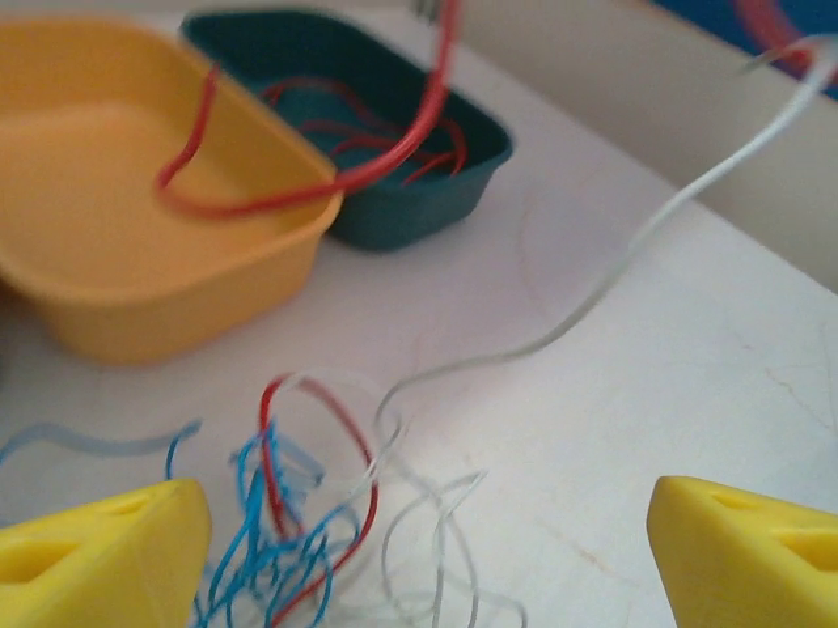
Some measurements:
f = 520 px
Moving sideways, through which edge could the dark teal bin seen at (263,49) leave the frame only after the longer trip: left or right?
Right.
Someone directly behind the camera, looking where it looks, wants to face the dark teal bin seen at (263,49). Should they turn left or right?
Left.
